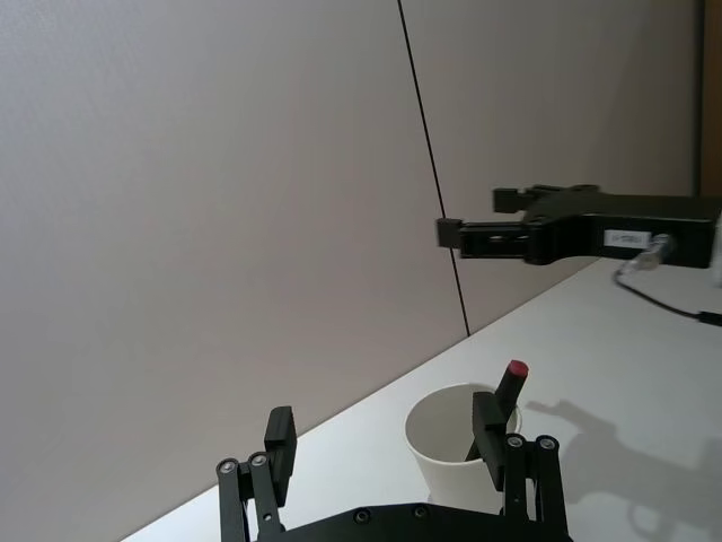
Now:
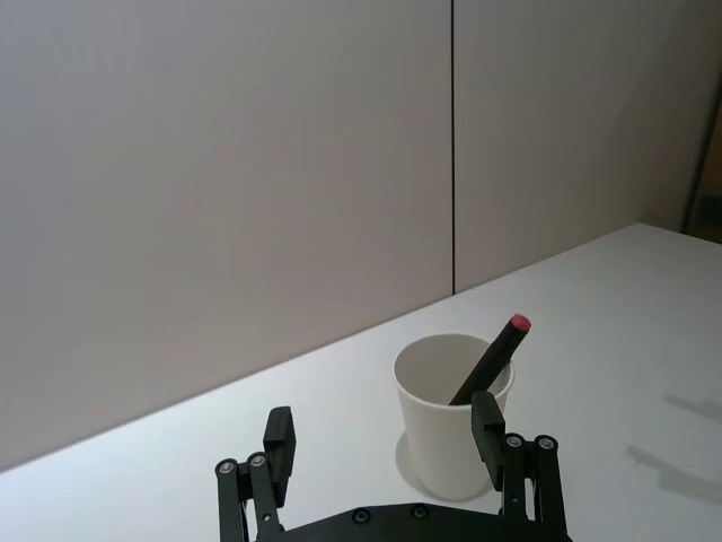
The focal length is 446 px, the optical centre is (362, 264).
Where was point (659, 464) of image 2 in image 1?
[698, 490]
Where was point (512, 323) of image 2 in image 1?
[510, 370]
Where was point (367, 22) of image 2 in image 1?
[336, 102]
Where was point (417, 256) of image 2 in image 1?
[424, 306]
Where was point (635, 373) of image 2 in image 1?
[660, 393]
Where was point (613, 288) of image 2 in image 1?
[626, 306]
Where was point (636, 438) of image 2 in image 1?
[670, 464]
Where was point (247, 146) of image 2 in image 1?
[242, 233]
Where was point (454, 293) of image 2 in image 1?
[467, 335]
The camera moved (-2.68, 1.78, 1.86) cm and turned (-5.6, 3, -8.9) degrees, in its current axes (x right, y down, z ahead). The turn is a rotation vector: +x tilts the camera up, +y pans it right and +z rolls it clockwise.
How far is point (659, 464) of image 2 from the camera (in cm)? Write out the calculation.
Same point in image 1: (698, 490)
Lens distortion: small
Corrected for the turn = (698, 490) rotated by (5.6, -3, 8.9) degrees = (616, 474)
Parallax in x = 616 - 659 = -43 px
Pixels from centre = 616 - 362 = 254 px
Depth = (focal length · move right - pixels from centre · move ahead) / parallax = (446 · (-2.68) - 254 · 1.86) / (-43) = (-1195.28 - 472.44) / (-43) = -1667.72 / (-43) = 38.8 cm
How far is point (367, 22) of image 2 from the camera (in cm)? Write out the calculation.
Same point in image 1: (336, 102)
Lens distortion: small
Corrected for the turn = (336, 102) rotated by (5.6, -3, 8.9) degrees = (341, 46)
Parallax in x = 341 - 367 = -26 px
Pixels from centre = 341 - 362 = -21 px
Depth = (focal length · move right - pixels from centre · move ahead) / parallax = (446 · (-2.68) - (-21) · 1.86) / (-26) = (-1195.28 - (-39.06)) / (-26) = -1156.22 / (-26) = 44.5 cm
